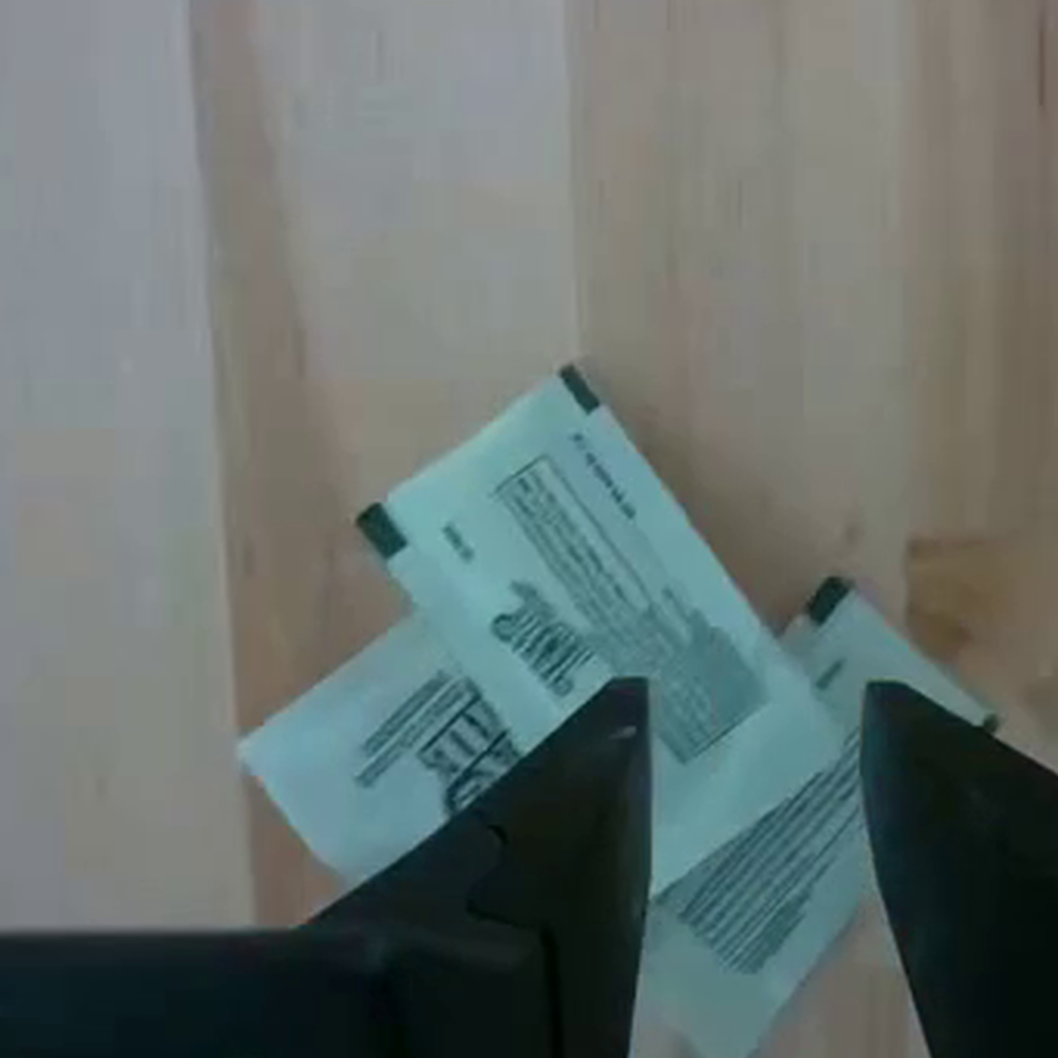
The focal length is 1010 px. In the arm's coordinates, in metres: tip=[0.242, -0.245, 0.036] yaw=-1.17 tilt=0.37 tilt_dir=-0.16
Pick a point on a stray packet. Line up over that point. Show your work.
Stray packet: at (547, 556)
Going straight down, the gripper lands at: (716, 691)
Offset right in the image ≈ -0.022 m
Offset up in the image ≈ 0.017 m
Image right, in the arm's axes = (cos(yaw), sin(yaw)) = (cos(-1.17), sin(-1.17)) = (0.390, -0.921)
Image up, in the arm's axes = (-sin(yaw), cos(yaw)) = (0.921, 0.390)
Move = offset right × image right + offset up × image up = -0.022 × (0.390, -0.921) + 0.017 × (0.921, 0.390) = (0.007, 0.027) m
New position = tip + move = (0.242, -0.245) + (0.007, 0.027) = (0.249, -0.218) m
Distance to move = √(0.007² + 0.027²) = 0.028 m
Already lined up (within 0.02 m)? 0.028 ≥ 0.02, so no
